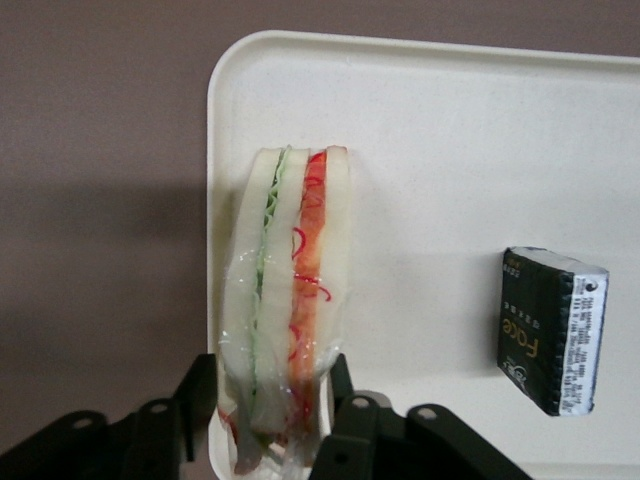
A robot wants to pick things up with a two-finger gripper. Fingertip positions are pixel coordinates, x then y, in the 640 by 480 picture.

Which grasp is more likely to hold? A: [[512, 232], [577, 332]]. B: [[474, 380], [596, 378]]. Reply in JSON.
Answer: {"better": "B", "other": "slips"}

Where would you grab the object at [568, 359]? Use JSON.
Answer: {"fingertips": [[506, 394], [586, 251]]}

